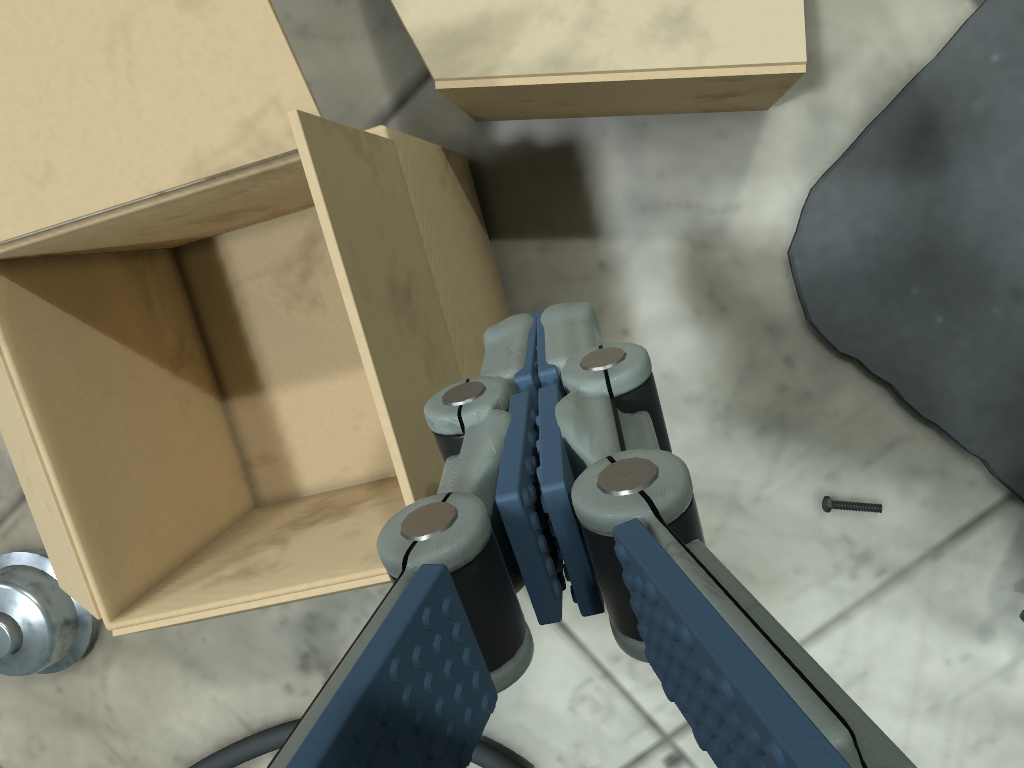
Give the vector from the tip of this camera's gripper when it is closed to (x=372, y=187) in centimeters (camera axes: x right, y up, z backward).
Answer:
(-4.3, 5.1, -3.7)

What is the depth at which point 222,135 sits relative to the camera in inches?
9.45

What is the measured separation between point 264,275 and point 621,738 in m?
0.277

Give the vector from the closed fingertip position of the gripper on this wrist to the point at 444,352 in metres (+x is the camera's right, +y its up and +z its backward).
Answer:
(-0.028, 0.011, -0.068)

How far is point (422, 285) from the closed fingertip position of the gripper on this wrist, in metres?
0.076

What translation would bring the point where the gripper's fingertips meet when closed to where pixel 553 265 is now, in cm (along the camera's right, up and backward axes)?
(1.0, 5.3, -18.8)

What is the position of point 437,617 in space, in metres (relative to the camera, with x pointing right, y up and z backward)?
(-0.009, -0.029, -0.101)

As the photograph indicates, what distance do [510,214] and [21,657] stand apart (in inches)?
12.70

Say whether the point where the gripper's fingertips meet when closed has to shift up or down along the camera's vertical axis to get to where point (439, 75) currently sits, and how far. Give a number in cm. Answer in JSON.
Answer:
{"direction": "up", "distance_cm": 10.6}

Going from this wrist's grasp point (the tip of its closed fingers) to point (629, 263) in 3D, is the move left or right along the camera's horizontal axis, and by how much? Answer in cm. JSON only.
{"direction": "right", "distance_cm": 4.2}

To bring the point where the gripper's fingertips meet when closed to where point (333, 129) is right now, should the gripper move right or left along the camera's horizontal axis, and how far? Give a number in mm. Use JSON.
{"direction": "left", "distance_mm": 49}

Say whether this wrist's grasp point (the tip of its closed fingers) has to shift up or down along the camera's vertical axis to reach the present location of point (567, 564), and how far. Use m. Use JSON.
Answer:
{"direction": "down", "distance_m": 0.024}

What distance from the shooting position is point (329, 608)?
0.407 meters

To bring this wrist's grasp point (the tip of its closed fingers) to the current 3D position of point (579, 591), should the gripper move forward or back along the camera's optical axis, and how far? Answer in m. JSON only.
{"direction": "back", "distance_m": 0.048}

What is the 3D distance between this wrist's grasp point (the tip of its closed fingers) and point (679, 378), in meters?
0.201

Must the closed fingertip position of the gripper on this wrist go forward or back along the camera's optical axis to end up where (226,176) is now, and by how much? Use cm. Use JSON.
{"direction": "forward", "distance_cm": 7.7}

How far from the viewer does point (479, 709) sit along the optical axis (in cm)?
10.9

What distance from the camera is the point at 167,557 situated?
0.323 m

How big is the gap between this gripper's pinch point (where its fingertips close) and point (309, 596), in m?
0.141

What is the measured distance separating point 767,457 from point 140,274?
0.281 m
